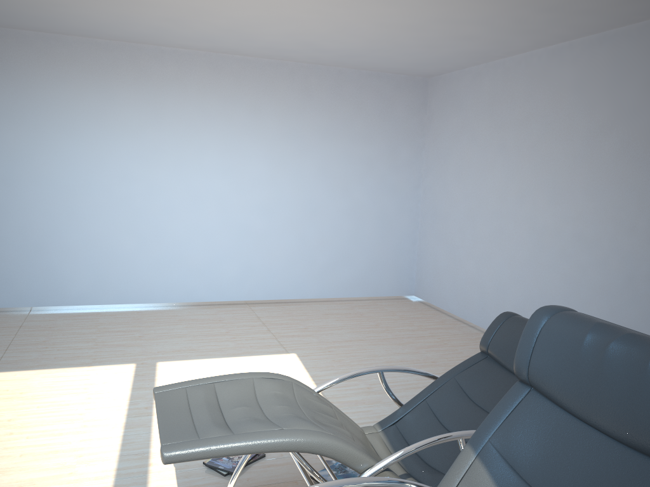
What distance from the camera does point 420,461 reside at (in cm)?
263

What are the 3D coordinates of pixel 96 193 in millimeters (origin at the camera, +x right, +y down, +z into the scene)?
(-2511, -554, 6177)

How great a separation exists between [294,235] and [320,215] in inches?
16.5

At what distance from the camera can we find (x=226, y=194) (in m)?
6.65

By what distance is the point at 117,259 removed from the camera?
635 cm

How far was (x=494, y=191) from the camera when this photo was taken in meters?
6.02

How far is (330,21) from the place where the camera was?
15.7 ft

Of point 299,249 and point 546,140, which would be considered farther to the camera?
point 299,249

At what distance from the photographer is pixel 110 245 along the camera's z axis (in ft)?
20.7

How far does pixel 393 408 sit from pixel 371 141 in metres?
3.98

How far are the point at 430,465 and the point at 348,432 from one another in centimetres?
40

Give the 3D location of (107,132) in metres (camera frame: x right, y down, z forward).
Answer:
(-2.37, -1.21, 6.13)

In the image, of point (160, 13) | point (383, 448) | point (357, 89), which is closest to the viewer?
point (383, 448)

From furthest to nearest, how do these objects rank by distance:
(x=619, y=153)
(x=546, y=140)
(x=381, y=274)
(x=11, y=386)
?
(x=381, y=274) → (x=546, y=140) → (x=619, y=153) → (x=11, y=386)

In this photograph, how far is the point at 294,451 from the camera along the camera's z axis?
6.79 ft

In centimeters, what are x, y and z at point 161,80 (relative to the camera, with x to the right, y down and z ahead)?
(-181, -181, 624)

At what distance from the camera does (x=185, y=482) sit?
3.00m

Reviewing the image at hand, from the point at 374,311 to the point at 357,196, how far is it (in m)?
1.47

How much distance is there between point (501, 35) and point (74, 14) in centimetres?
379

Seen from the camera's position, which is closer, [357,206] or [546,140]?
[546,140]

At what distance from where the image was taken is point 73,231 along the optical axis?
6.16 meters

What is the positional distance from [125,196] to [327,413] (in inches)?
177

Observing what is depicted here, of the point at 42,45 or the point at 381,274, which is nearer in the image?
the point at 42,45
